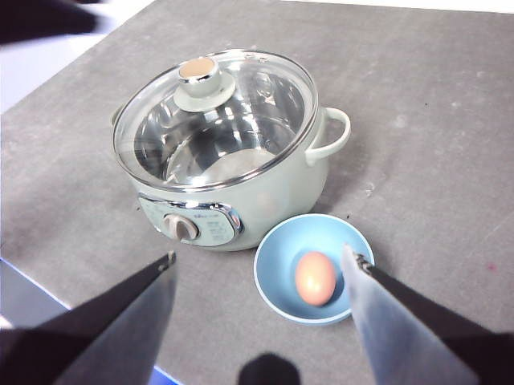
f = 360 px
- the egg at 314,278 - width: 4.1 cm
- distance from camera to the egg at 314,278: 36.8 cm
